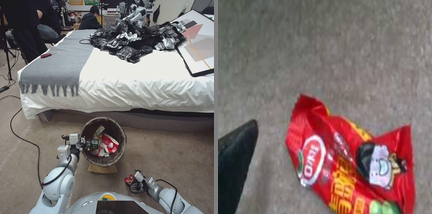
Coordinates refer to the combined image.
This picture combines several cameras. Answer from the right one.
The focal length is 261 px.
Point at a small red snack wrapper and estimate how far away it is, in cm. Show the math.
Position in the image: (356, 177)
Edges: (292, 162), (415, 198)
Size in the image = sqrt((415 - 292)**2 + (198 - 162)**2) = 128 px
Real size ~ 6.5 cm
Depth = focal length * real size / size in the image = 261 * 6.5 / 128 = 13.3 cm
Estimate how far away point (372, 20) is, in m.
0.161
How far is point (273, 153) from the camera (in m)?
0.143
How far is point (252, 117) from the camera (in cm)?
14.6
